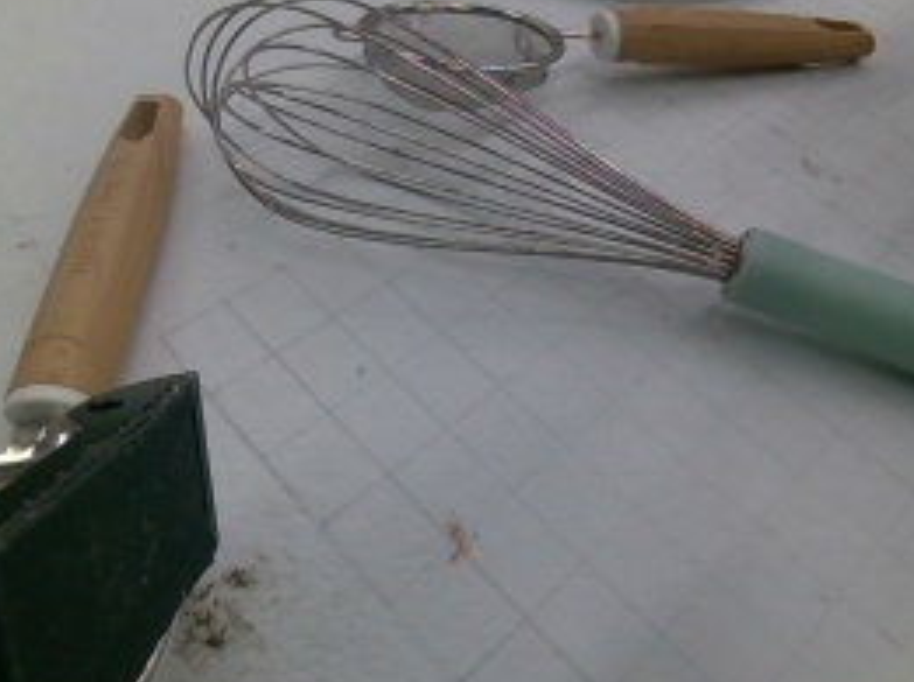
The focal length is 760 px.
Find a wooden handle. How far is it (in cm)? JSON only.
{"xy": [705, 40], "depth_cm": 27.7}
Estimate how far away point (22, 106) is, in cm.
25.2
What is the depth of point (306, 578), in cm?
17.1
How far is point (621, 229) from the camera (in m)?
0.24
